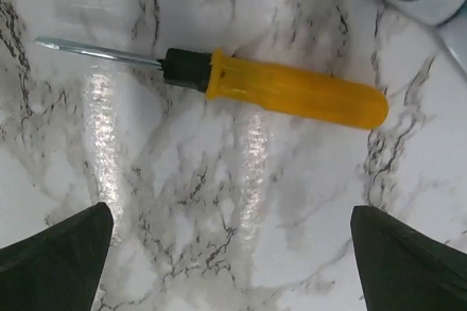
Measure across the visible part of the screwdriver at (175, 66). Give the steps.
Physical span ≈ 13.6 cm
Edge pixels: (35, 40), (387, 107)
Span in the image = sqrt((387 - 35)^2 + (107 - 40)^2) = 358 px
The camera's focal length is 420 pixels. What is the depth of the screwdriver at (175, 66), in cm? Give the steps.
Depth = focal length * physical span / span in the image = 420 * 13.6 / 358 = 16.0 cm
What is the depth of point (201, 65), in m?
0.15
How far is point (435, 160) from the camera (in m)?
0.19
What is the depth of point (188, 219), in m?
0.20
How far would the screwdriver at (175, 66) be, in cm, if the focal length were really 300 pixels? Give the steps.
Depth = focal length * physical span / span in the image = 300 * 13.6 / 358 = 11.4 cm
